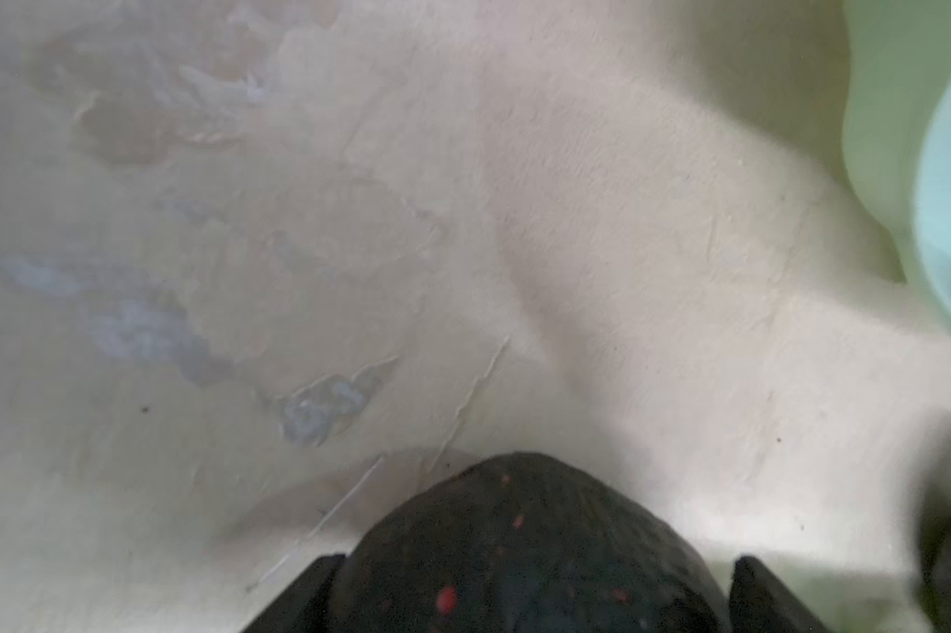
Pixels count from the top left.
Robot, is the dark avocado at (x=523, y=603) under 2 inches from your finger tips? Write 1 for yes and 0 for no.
1

